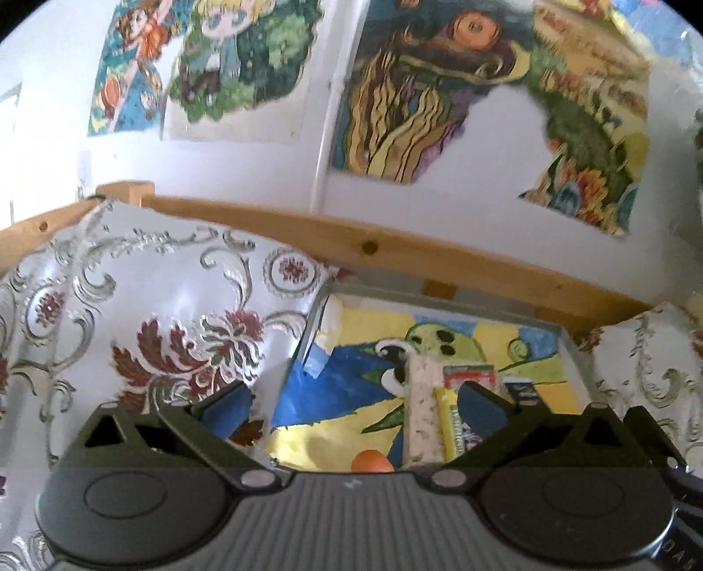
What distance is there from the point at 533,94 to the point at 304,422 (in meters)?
0.538

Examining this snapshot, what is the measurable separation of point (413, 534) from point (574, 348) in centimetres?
44.8

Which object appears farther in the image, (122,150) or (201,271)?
(122,150)

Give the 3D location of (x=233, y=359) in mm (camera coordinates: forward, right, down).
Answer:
(278, -109, 50)

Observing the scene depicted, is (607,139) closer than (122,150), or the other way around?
(607,139)

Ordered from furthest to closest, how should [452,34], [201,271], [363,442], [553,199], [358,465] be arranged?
1. [553,199]
2. [452,34]
3. [201,271]
4. [363,442]
5. [358,465]

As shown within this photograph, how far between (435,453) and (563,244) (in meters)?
0.414

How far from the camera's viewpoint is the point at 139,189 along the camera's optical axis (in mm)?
430

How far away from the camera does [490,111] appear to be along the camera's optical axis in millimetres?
391

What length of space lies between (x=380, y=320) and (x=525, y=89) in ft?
1.370

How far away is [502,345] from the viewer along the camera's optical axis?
40.5 cm

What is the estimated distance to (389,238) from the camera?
42.4cm

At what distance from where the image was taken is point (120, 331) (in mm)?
235

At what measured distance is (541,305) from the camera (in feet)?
1.413

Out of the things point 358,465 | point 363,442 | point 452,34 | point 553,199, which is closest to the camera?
point 358,465

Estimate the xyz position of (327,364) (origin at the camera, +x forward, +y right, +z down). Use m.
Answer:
(0.343, -0.029, 0.064)

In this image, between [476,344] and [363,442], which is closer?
[363,442]

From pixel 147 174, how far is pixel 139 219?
263 mm

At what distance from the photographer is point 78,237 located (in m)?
0.266

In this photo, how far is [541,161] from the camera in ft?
1.345

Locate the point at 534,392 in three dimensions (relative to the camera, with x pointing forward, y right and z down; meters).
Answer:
(0.344, 0.220, 0.107)

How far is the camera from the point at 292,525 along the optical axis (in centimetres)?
4.6

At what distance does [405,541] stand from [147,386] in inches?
10.35
